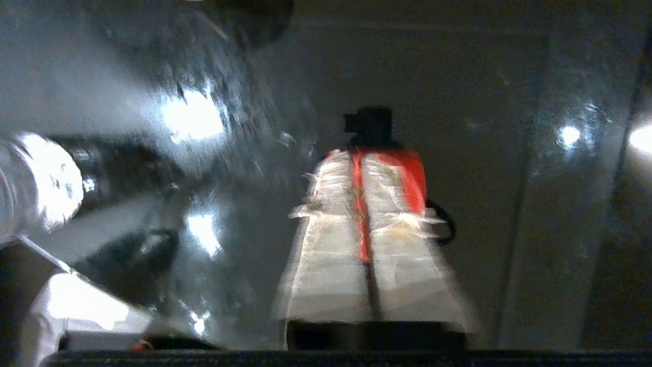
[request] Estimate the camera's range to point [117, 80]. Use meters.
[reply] 0.235 meters
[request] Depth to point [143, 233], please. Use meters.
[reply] 0.245 meters
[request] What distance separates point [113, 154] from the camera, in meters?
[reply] 0.241 meters
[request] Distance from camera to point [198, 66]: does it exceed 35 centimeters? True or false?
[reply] false
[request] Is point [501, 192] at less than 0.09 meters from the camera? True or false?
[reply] false
